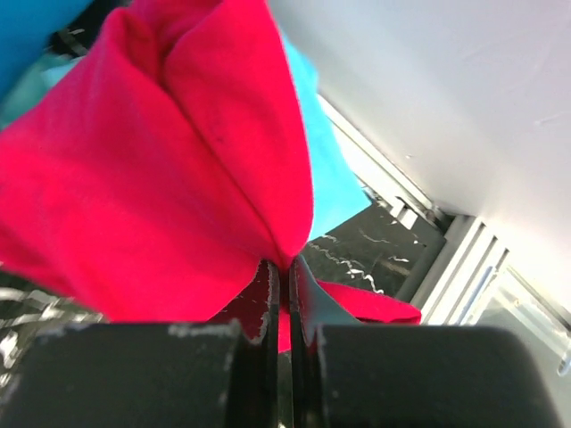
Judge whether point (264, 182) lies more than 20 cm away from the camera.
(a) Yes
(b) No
b
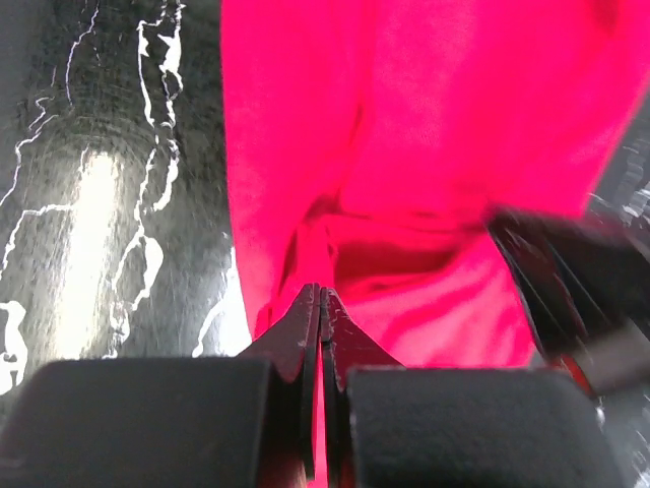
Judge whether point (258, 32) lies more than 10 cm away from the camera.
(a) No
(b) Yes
b
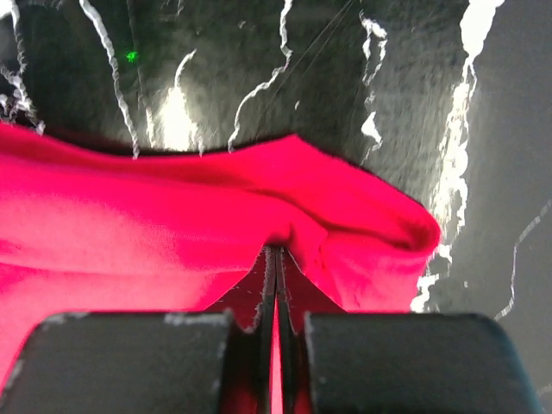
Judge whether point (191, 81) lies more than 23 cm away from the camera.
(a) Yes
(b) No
b
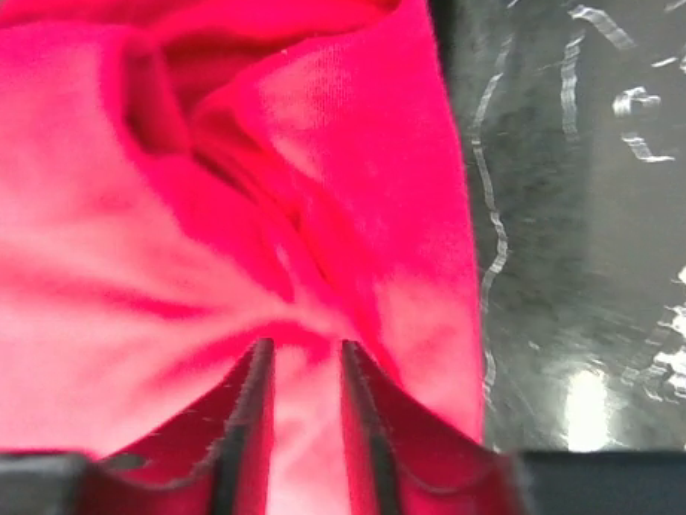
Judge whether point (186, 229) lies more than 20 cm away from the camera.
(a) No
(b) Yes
a
